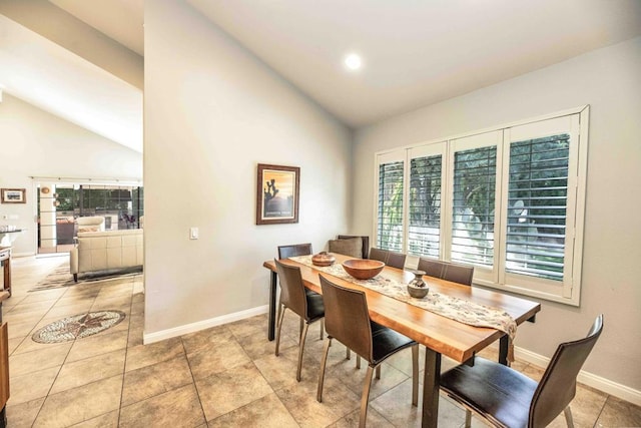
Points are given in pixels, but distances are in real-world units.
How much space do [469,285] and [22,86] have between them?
8491 millimetres

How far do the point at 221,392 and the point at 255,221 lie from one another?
1.82m

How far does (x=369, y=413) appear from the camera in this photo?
1.79 metres

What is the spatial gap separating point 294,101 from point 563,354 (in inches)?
139

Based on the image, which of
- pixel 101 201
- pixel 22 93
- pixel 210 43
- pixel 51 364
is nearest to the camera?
pixel 51 364

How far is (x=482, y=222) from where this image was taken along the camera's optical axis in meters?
2.68

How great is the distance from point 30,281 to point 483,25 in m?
7.20

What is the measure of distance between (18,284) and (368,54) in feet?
20.9

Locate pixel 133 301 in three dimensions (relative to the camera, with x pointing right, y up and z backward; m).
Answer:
(-2.62, -1.22, -3.73)

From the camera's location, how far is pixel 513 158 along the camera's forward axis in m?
2.45

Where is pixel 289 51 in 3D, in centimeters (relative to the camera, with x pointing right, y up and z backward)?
(-34, 182, -299)

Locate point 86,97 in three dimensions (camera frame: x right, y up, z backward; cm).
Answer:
(-406, 202, -462)

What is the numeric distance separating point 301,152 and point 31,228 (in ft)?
24.7

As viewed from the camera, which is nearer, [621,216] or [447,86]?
[621,216]

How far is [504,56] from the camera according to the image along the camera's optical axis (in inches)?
88.9

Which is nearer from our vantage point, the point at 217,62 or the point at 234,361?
the point at 234,361

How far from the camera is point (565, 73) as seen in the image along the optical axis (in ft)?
7.11

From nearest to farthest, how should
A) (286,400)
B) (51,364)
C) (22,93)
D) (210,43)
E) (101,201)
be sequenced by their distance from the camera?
1. (286,400)
2. (51,364)
3. (210,43)
4. (22,93)
5. (101,201)

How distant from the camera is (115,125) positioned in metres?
5.77

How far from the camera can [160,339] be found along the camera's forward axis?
2.70 m

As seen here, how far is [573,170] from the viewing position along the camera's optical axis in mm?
2127

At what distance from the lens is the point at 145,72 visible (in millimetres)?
2564

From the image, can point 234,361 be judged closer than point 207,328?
Yes
